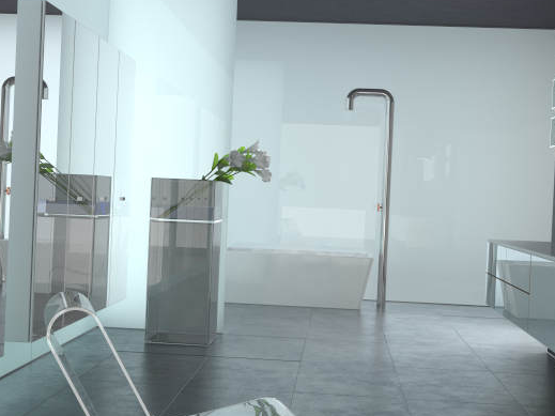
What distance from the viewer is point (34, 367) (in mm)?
7149

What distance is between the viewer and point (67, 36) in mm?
6602

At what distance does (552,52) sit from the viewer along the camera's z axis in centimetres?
1281

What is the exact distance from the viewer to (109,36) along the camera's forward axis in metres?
9.31

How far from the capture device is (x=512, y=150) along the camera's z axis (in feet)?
42.2

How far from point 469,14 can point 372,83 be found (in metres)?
1.63

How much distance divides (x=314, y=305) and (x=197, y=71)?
3858 millimetres

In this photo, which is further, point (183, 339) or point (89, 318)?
point (89, 318)

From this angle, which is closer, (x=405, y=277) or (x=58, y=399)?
(x=58, y=399)

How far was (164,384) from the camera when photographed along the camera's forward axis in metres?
6.75

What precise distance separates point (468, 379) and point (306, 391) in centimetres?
152

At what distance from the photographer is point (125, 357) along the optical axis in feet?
25.4

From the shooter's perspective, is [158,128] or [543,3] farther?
[543,3]

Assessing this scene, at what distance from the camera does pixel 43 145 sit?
6.16 meters

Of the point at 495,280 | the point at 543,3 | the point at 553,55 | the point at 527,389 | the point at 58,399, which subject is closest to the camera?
the point at 58,399

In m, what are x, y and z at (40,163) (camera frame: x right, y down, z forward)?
(-1.54, -0.29, 6.11)

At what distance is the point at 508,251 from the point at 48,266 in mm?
3405

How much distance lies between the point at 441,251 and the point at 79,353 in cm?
642

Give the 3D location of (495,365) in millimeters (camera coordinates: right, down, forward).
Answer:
(1880, 1356, 8202)

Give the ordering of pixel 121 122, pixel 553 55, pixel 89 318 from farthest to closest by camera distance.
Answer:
pixel 553 55
pixel 89 318
pixel 121 122

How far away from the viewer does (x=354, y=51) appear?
1298 cm

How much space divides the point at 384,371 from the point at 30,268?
10.0 feet

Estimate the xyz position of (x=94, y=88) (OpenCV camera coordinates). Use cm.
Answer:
(-143, -93, 738)
